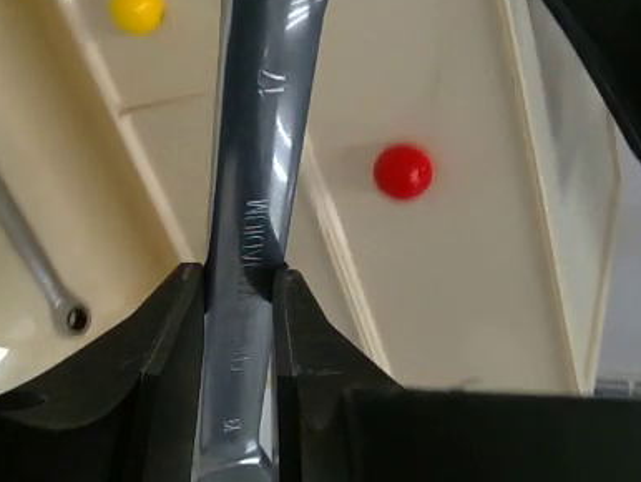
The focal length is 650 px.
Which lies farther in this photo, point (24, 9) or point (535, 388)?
point (24, 9)

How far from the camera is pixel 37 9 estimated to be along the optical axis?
304mm

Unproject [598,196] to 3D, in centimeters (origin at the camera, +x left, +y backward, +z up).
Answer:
(-12.8, -31.4, 2.1)

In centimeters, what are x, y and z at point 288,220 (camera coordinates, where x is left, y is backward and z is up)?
(0.7, -13.6, 0.4)

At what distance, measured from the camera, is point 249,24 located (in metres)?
0.108

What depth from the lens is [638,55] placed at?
0.711 feet

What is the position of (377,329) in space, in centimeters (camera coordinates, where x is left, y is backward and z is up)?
(-2.3, -27.5, -3.6)

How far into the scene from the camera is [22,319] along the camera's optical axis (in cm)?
31.0

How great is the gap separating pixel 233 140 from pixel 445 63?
0.323 ft

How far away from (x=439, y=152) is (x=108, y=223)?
0.615ft

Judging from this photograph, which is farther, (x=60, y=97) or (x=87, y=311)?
(x=87, y=311)

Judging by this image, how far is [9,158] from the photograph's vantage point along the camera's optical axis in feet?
0.992

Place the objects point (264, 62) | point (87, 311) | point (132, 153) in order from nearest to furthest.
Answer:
1. point (264, 62)
2. point (132, 153)
3. point (87, 311)

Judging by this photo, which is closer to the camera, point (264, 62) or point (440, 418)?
point (440, 418)

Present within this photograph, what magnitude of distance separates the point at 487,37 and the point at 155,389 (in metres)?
0.148

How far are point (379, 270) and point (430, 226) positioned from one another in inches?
1.23

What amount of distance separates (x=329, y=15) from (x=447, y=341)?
0.438 ft

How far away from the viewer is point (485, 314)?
24.7cm

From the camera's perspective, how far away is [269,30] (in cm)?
10.9

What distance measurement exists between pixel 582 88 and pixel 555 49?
4.8 centimetres

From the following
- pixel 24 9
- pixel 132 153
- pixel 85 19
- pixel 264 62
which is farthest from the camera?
pixel 24 9

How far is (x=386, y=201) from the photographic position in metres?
0.235

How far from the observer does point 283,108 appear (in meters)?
0.119
